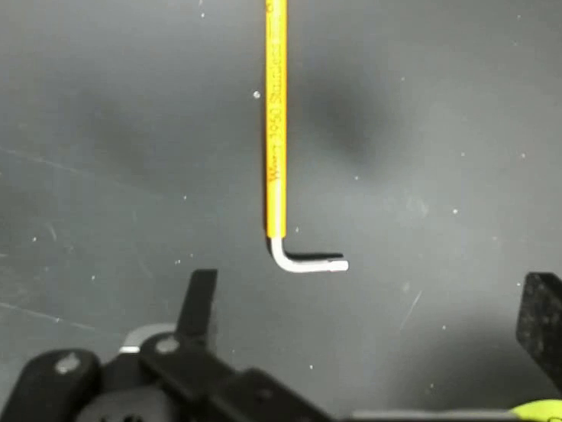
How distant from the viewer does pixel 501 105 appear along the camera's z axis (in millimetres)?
236

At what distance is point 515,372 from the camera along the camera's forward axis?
0.906ft

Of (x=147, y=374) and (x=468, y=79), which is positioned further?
(x=468, y=79)

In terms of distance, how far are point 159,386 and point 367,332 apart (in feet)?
0.560

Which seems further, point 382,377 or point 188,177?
point 382,377

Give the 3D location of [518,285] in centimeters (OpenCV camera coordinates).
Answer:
(11.0, 3.5, 26.2)

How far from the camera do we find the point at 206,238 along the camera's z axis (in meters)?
0.243

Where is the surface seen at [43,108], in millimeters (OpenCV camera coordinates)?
(-94, -40, 221)

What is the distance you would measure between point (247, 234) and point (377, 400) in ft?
0.356

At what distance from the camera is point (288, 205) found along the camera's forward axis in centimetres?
24.1

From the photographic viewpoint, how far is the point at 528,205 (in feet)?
0.821

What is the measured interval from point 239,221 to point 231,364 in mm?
71

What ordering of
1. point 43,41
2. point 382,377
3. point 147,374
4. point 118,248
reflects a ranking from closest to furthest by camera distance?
point 147,374 → point 43,41 → point 118,248 → point 382,377

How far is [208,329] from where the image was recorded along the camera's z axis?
0.128 meters

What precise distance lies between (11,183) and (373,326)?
0.560 ft

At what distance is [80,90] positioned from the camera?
22.1 centimetres

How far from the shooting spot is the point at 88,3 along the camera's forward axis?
21.2 centimetres

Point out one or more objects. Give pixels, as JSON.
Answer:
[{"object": "mug", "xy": [543, 411]}]
